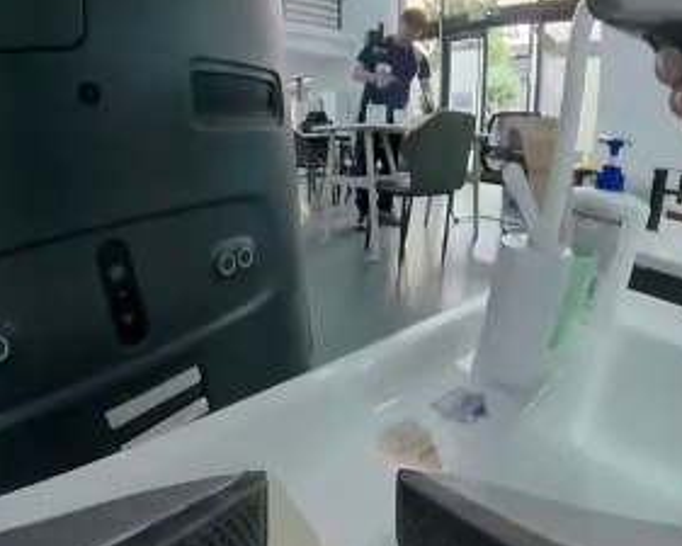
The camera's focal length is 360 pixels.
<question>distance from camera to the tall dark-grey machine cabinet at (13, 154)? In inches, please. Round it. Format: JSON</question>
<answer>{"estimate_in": 7}</answer>
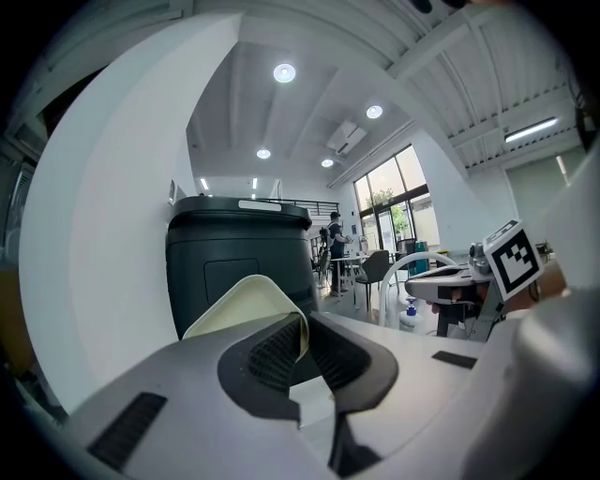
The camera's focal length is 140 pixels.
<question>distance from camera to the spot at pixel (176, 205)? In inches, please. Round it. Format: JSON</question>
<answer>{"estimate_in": 12}</answer>
